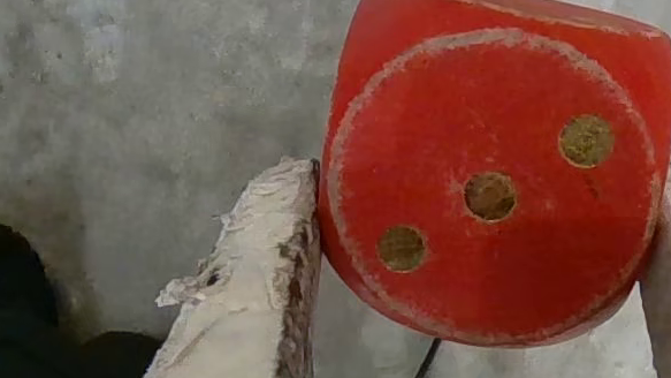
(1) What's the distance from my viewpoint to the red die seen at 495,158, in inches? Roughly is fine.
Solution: The red die seen at 495,158 sits about 5 in away.
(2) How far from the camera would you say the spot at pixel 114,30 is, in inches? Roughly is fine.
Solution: 20 in from the camera.
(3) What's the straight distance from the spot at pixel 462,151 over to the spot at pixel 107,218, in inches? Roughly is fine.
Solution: roughly 18 in
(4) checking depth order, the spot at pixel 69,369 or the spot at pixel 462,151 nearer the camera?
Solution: The spot at pixel 462,151 is closer.
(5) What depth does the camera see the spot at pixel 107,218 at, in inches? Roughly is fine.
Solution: The depth is 21 in.
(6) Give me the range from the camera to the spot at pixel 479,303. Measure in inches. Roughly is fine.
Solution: About 5 in.
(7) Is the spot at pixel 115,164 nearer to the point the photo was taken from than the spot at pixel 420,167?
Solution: nope
